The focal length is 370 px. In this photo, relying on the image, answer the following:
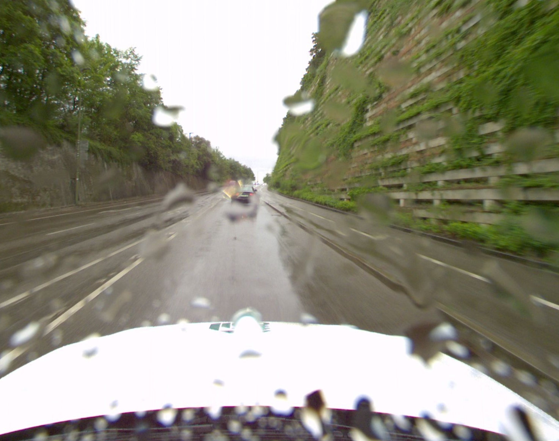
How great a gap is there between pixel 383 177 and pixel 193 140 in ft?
154

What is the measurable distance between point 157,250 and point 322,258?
361 centimetres

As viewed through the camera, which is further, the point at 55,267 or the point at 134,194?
the point at 134,194

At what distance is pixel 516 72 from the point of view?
932 centimetres

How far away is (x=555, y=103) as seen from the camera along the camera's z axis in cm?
830

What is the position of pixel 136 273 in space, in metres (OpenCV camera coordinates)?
(-2.52, 0.92, 6.26)

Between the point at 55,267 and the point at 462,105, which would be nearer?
the point at 55,267

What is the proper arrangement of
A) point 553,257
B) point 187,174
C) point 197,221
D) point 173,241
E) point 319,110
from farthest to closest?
point 187,174, point 319,110, point 197,221, point 173,241, point 553,257

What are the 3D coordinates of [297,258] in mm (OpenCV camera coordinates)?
(317, 745, 7790)

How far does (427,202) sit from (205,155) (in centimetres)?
5235

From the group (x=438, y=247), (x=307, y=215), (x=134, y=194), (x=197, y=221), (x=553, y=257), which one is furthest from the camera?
(x=134, y=194)

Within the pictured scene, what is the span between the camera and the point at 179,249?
8.43 m

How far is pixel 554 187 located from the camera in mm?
7927

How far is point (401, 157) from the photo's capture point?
15.2 metres

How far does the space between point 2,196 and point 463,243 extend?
1671 centimetres

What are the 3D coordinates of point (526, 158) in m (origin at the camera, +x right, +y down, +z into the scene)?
(5.42, -1.42, 8.90)

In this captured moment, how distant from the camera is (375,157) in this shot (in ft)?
59.0

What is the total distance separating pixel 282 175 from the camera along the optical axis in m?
49.7

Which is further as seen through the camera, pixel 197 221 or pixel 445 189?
pixel 197 221

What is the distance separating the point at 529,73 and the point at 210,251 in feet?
27.5

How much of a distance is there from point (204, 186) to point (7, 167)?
4725 centimetres

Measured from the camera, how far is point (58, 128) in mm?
21607

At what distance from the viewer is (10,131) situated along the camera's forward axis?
601 inches
